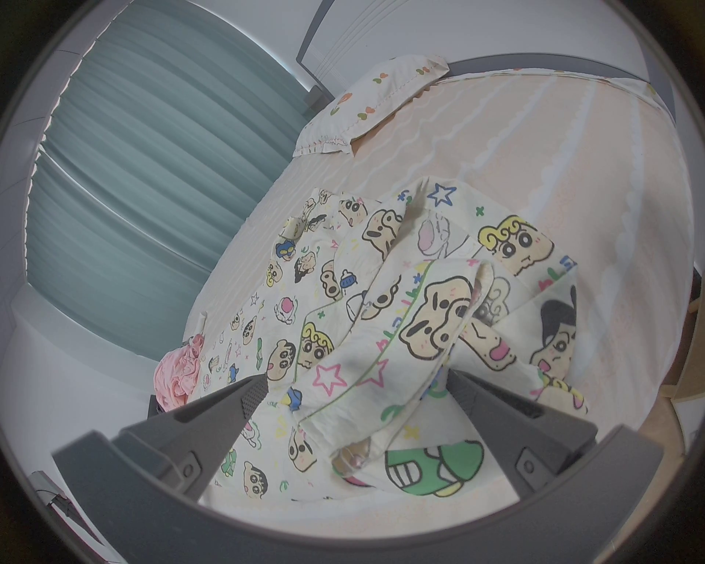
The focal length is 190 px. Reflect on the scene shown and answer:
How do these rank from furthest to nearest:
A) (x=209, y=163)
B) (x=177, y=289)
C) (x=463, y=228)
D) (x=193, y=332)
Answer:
(x=177, y=289)
(x=209, y=163)
(x=193, y=332)
(x=463, y=228)

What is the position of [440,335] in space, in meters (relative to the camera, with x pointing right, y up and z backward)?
(0.049, -0.030, -0.098)

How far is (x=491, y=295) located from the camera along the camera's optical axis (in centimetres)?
10.1

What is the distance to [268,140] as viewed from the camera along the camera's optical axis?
115.6cm

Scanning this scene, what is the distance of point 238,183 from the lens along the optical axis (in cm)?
121.5

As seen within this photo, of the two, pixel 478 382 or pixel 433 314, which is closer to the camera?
pixel 478 382

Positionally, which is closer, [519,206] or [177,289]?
[519,206]

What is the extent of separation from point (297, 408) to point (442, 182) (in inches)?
8.27

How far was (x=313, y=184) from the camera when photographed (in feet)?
1.485

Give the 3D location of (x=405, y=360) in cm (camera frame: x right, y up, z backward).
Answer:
(3.1, -4.6, -10.3)

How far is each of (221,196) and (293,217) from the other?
1377mm

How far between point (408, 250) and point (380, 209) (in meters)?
0.048

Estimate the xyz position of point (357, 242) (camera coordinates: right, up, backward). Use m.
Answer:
(0.006, 0.038, -0.181)

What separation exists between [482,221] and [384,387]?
0.127 meters

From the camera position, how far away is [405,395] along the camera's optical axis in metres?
0.093

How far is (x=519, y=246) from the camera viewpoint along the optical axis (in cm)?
9.3

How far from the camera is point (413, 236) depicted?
167mm

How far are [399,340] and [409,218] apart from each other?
4.55 inches

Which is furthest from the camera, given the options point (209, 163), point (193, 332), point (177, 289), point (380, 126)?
point (177, 289)

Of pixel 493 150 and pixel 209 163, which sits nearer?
pixel 493 150

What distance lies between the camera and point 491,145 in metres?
0.152

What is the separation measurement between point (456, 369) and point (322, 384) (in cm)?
8.6

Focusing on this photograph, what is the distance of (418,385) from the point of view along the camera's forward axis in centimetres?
9.2
